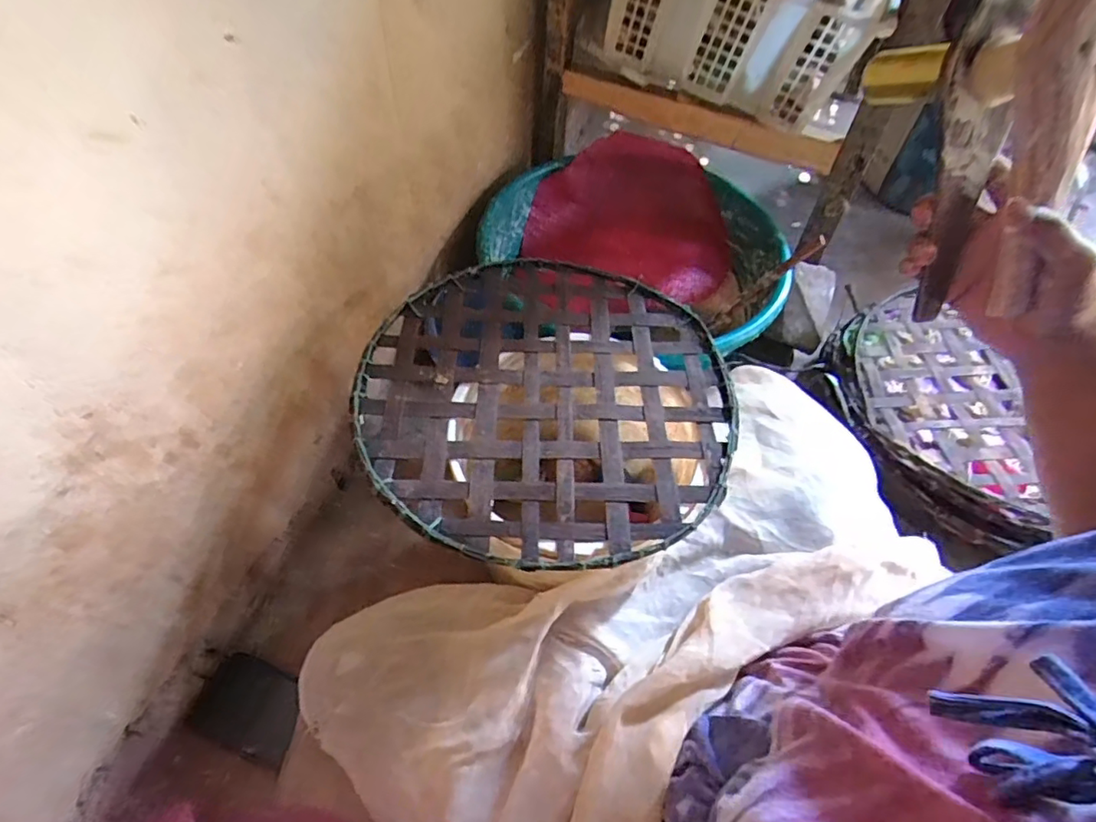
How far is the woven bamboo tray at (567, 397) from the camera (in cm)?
55.9
